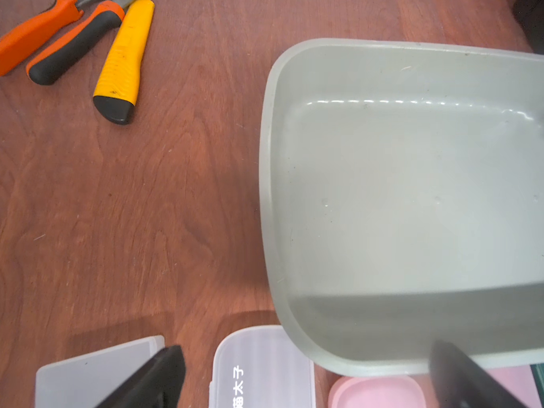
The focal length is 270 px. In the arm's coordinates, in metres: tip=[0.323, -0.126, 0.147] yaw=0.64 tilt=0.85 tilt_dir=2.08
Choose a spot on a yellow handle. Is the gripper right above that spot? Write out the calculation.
Yellow handle: pixel (115, 95)
Going straight down, the gripper lands at: (293, 335)
Error right in the image ≈ -0.168 m
Error up in the image ≈ 0.188 m
Image right, in the arm's axes = (cos(yaw), sin(yaw)) = (cos(0.64), sin(0.64)) = (0.802, 0.597)
Image up, in the arm's axes = (-sin(yaw), cos(yaw)) = (-0.597, 0.802)
Move = error right × image right + error up × image up = -0.168 × (0.802, 0.597) + 0.188 × (-0.597, 0.802) = (-0.247, 0.050) m
Goal = tip + move = (0.323, -0.126) + (-0.247, 0.050) = (0.076, -0.076) m
Distance to move = √((-0.247)² + 0.050²) = 0.252 m
Lined up (within 0.02 m)? 0.252 ≥ 0.02, so no
